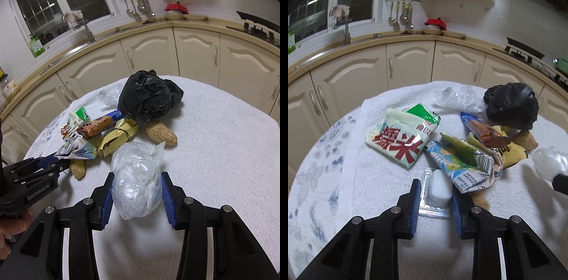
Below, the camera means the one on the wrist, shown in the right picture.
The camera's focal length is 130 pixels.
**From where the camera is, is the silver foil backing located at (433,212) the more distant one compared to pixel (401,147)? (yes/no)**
No.

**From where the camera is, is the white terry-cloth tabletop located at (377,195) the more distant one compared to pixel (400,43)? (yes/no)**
No.

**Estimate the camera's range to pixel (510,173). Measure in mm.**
140 mm.

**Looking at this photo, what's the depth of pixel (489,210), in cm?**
11.0 cm.

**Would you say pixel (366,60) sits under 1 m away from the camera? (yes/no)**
Yes.

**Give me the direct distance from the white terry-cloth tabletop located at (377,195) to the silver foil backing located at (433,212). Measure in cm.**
5.5 cm.

